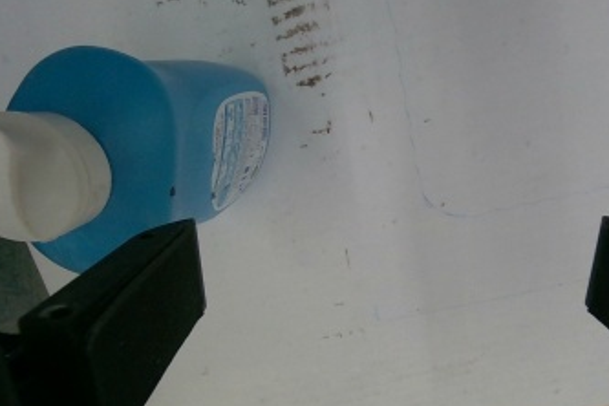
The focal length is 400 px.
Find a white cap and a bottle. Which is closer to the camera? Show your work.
White cap: at (39, 161), depth ≈ 9.5 cm
Bottle: at (119, 150), depth ≈ 12.0 cm
Comparison: 9.5 < 12.0
Answer: white cap
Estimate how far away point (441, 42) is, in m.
0.266
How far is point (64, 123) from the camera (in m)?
0.107
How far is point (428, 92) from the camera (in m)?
0.274
